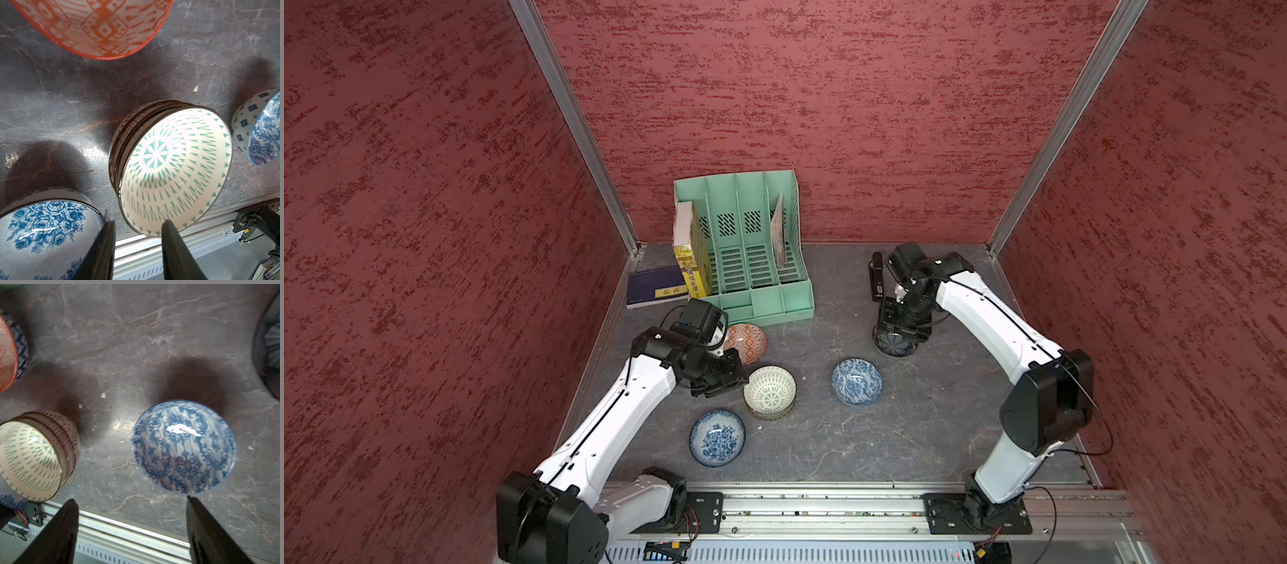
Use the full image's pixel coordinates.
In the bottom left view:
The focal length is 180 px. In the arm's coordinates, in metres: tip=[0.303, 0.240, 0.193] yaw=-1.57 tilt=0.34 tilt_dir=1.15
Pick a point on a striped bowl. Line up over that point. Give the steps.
Striped bowl: pixel (64, 428)
Where the gripper would land: (168, 407)
Gap right in the image ≈ -0.134 m
Gap up in the image ≈ -0.032 m
Image right, in the arm's axes = (cos(yaw), sin(yaw)) = (cos(-1.57), sin(-1.57)) = (0.001, -1.000)
Image up, in the arm's axes = (-sin(yaw), cos(yaw)) = (1.000, 0.001)
Move = gap right × image right + gap up × image up = -0.134 × (0.001, -1.000) + (-0.032) × (1.000, 0.001) = (-0.032, 0.134) m
New position = tip + move = (0.303, 0.240) + (-0.032, 0.134) = (0.271, 0.374) m
Length of the move = √((-0.032)² + 0.134²) = 0.138 m
Lined up before moving (within 0.02 m)? 0.138 ≥ 0.02, so no
